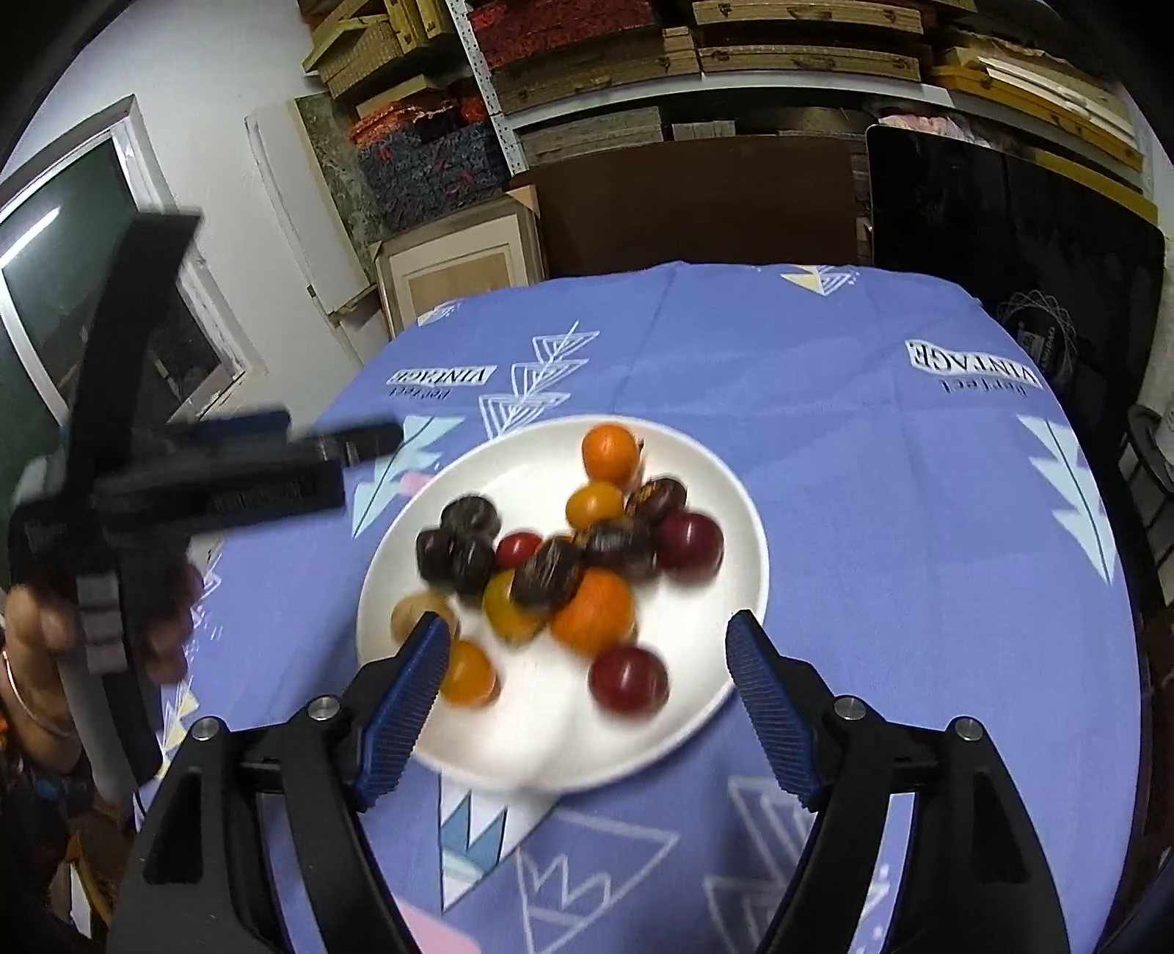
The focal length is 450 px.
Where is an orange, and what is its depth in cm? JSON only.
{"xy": [596, 621], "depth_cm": 21.7}
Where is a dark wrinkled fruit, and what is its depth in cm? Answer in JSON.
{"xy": [548, 577], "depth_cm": 22.0}
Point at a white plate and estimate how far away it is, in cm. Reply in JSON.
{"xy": [544, 737], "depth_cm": 21.5}
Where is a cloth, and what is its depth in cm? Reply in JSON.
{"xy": [919, 481], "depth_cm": 25.3}
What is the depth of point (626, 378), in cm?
42.0
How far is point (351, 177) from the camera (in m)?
1.11
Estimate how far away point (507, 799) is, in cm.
20.2
